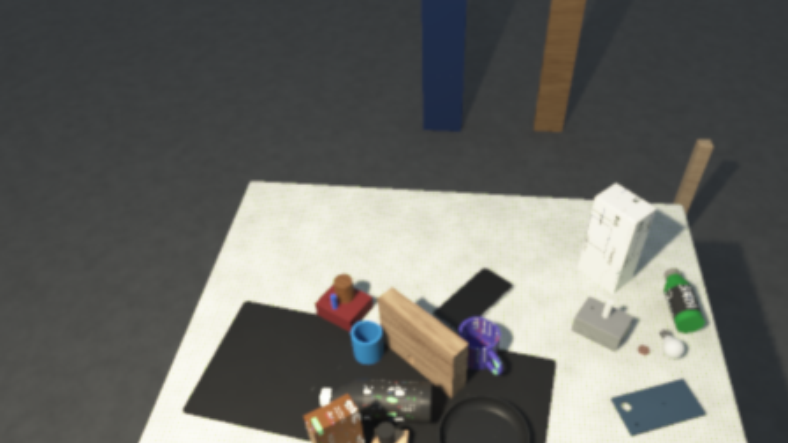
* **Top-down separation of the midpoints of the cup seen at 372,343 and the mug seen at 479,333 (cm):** 19 cm
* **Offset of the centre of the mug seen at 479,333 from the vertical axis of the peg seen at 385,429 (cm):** 24 cm
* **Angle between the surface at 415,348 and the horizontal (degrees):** 89°
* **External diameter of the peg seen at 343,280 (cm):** 3 cm
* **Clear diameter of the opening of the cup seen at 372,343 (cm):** 4 cm
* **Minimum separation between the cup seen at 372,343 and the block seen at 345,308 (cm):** 3 cm
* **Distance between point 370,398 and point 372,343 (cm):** 11 cm
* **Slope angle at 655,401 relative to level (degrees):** 0°
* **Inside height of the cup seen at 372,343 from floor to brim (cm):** 6 cm
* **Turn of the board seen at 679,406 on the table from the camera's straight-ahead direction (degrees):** 78°
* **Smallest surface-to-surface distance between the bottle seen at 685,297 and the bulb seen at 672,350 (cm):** 2 cm
